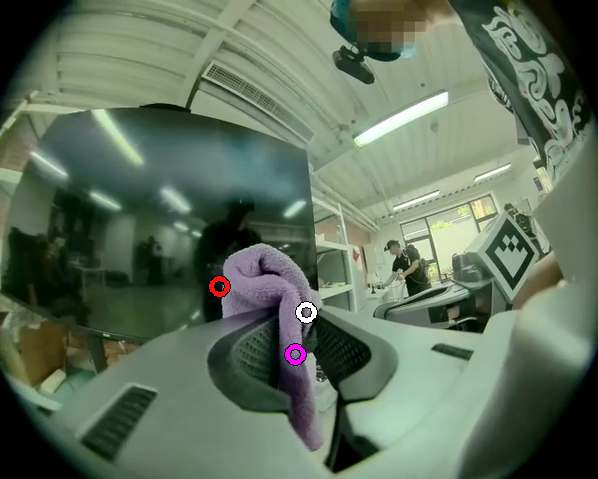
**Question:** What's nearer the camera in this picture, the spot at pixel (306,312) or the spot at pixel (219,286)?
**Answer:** the spot at pixel (306,312)

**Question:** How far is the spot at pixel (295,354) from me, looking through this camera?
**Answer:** 85mm

